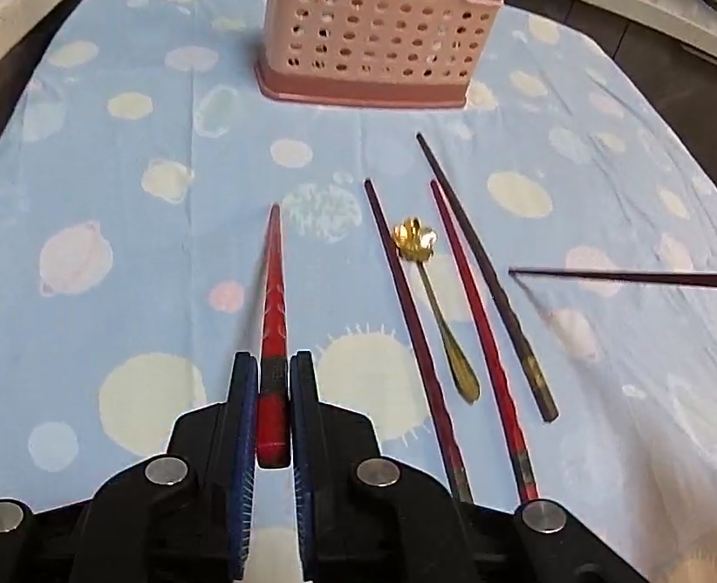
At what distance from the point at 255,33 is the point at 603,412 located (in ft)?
1.390

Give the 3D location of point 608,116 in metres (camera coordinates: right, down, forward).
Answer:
(0.281, -0.180, 0.523)

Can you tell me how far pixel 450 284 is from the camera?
0.322 meters

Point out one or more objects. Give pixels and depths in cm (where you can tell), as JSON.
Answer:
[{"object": "brown chopstick", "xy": [486, 272], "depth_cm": 32.9}, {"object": "bright red chopstick", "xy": [274, 303]}, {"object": "pink perforated basket", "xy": [377, 19], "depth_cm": 35.9}, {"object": "dark red chopstick", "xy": [416, 342], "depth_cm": 28.7}]

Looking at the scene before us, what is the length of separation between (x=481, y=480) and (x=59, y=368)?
21.1 centimetres

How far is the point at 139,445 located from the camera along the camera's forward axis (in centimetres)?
21.9

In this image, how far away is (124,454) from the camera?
21.4 centimetres

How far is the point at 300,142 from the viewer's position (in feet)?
1.205

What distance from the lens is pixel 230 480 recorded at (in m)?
0.076

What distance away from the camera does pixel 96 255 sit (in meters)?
0.270

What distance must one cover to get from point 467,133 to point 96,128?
29.2 cm

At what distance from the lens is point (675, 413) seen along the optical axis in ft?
0.988

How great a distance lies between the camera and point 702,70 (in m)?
0.819

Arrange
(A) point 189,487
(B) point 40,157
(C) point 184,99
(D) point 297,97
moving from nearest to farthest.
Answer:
(A) point 189,487 → (B) point 40,157 → (C) point 184,99 → (D) point 297,97

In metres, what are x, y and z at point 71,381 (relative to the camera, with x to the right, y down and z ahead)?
(-0.133, 0.046, 0.225)

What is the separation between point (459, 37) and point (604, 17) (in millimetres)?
560

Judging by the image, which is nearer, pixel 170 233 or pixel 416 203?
pixel 170 233

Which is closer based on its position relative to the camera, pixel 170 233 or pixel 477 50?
pixel 170 233
